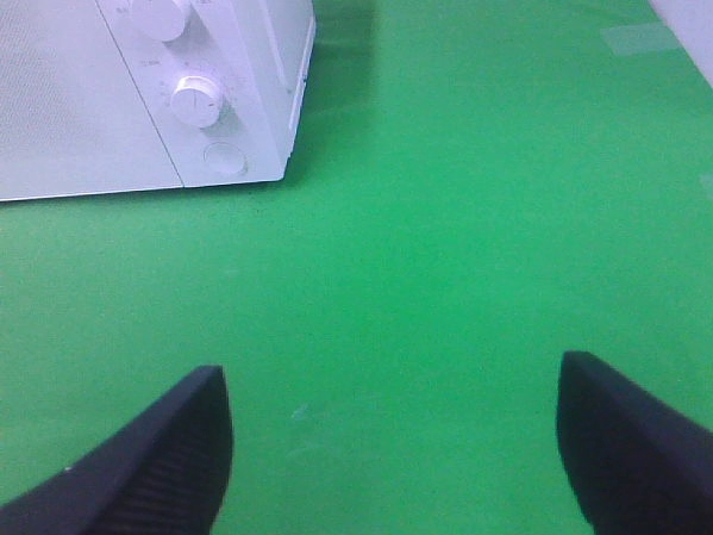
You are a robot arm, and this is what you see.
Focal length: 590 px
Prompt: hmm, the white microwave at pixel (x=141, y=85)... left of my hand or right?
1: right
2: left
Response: 2

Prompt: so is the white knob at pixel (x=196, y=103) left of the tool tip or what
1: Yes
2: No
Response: 1

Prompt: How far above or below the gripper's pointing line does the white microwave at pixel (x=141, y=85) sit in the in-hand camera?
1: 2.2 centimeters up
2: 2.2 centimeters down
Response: 1

